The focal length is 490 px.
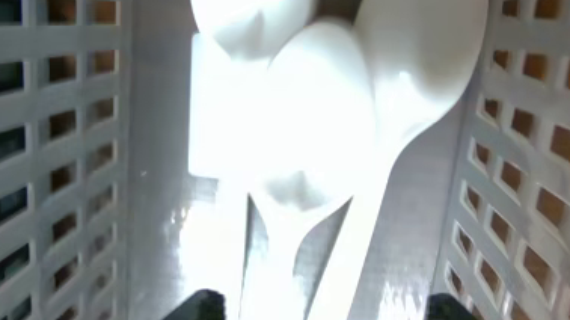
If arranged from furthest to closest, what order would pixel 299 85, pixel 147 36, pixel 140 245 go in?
pixel 140 245 > pixel 147 36 > pixel 299 85

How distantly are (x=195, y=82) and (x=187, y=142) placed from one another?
0.064ft

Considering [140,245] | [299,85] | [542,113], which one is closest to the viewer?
[542,113]

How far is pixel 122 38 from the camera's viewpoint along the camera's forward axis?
0.475 feet

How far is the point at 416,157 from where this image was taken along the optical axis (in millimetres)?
155

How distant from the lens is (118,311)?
0.556 ft

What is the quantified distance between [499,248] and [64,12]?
11.9 centimetres

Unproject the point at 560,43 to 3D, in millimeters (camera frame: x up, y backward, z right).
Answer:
(25, -98, 58)

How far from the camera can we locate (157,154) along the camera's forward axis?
159 mm

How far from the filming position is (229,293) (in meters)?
0.17

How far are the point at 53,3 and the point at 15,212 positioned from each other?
0.153ft

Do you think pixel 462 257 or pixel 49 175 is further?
pixel 462 257

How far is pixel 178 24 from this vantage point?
146 mm

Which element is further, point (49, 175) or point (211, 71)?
point (211, 71)

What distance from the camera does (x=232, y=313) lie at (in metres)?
0.17

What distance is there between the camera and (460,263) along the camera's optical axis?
5.64 inches

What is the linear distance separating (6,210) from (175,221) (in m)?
0.06

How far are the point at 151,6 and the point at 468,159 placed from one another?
104mm

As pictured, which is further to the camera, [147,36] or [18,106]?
[147,36]

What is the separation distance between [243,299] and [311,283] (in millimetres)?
24

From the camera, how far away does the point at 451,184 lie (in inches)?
6.16

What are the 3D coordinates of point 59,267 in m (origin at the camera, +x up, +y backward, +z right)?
(-0.028, -0.131, -0.058)

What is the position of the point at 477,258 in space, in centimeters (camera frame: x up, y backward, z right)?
(-2.7, -13.1, 5.3)
